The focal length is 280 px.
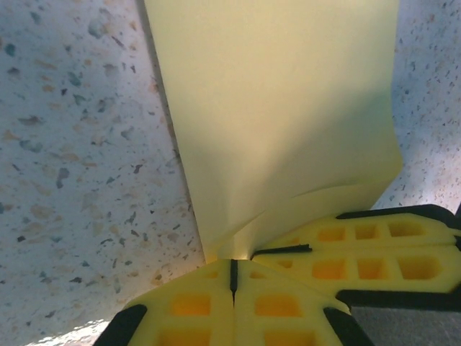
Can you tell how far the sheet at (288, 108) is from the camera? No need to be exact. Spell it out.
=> Nine centimetres.
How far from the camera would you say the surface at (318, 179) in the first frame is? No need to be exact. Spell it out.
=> Eleven centimetres.
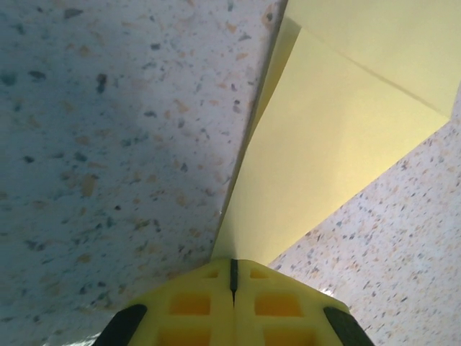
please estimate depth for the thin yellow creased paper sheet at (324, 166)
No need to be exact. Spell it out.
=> Ten centimetres.
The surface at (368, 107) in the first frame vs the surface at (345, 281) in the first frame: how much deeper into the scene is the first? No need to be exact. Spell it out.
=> Three centimetres.
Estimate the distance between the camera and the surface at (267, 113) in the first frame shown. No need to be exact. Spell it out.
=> Nine centimetres.
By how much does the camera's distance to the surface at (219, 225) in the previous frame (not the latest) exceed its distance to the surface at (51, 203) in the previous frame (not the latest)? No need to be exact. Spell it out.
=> Three centimetres.
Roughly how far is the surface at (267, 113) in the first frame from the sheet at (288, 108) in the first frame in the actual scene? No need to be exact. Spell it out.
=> One centimetre.
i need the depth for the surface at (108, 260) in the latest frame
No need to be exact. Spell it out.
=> Eight centimetres.
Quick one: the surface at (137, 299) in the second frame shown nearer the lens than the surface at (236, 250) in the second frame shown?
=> Yes.
